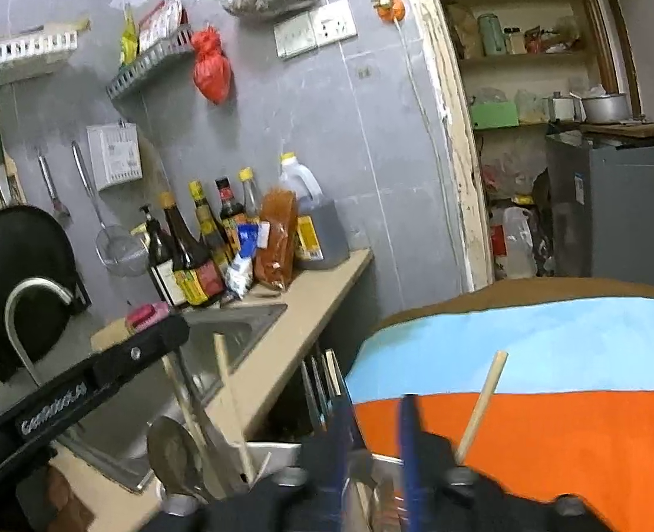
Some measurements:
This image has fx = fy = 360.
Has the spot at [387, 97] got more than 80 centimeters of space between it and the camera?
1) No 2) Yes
1) No
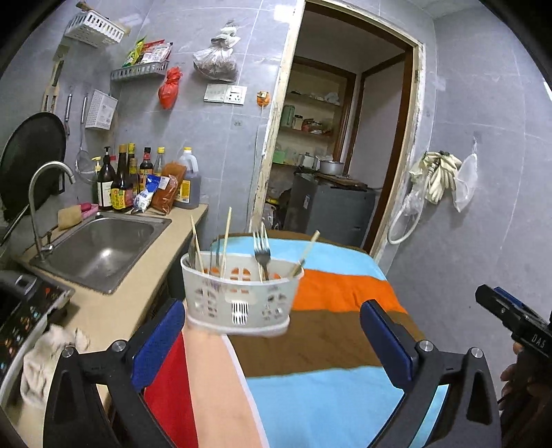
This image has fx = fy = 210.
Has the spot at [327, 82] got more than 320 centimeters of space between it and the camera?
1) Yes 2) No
2) No
